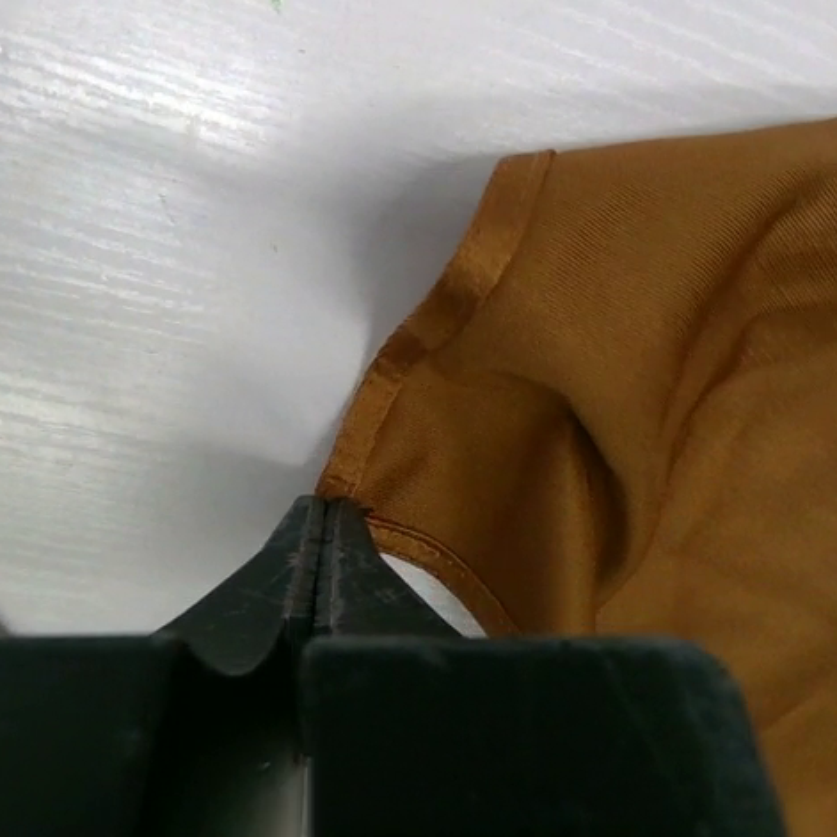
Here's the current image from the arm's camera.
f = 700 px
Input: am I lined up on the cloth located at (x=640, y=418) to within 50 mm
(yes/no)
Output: no
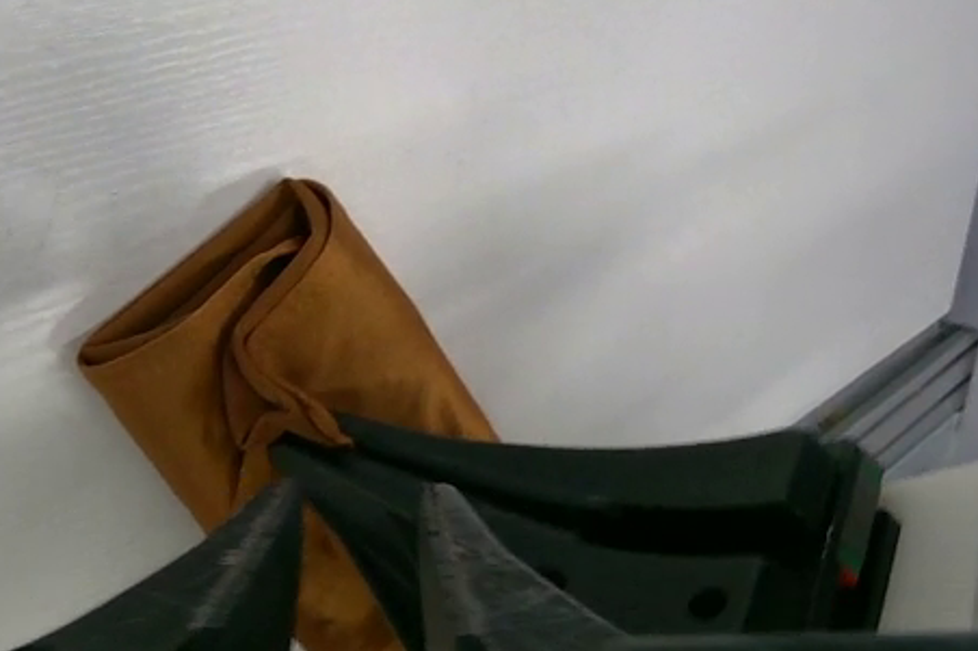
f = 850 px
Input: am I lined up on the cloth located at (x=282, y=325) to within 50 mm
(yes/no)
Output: yes
